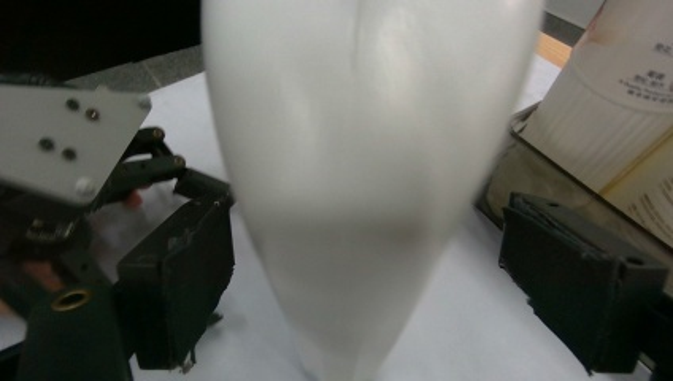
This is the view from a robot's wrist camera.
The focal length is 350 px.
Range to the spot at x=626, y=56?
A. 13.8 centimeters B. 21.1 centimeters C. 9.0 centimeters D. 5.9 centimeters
A. 13.8 centimeters

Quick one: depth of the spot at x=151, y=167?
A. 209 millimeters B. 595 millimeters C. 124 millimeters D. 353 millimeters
A. 209 millimeters

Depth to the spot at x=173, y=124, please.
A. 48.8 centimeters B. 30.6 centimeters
B. 30.6 centimeters

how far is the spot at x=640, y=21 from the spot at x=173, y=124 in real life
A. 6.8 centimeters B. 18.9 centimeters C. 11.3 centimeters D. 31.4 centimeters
D. 31.4 centimeters

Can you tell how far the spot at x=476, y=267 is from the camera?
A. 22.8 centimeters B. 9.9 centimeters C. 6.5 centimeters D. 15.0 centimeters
A. 22.8 centimeters

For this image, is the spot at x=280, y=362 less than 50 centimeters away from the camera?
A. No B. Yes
B. Yes

